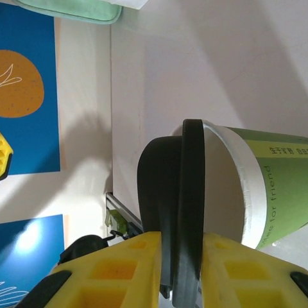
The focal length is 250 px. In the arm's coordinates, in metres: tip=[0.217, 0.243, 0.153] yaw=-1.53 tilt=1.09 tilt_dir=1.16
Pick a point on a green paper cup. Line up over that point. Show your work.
Green paper cup: at (291, 186)
Going straight down, the gripper lands at: (250, 227)
Gap right in the image ≈ -0.003 m
Gap up in the image ≈ 0.014 m
Image right, in the arm's axes = (cos(yaw), sin(yaw)) = (cos(-1.53), sin(-1.53)) = (0.041, -0.999)
Image up, in the arm's axes = (-sin(yaw), cos(yaw)) = (0.999, 0.041)
Move = gap right * image right + gap up * image up = -0.003 * (0.041, -0.999) + 0.014 * (0.999, 0.041) = (0.014, 0.004) m
Target = tip + move = (0.217, 0.243) + (0.014, 0.004) = (0.231, 0.247) m
Distance to move = sqrt(0.014^2 + 0.004^2) = 0.015 m
Lined up before the move (within 0.02 m)? 0.015 < 0.02, so yes
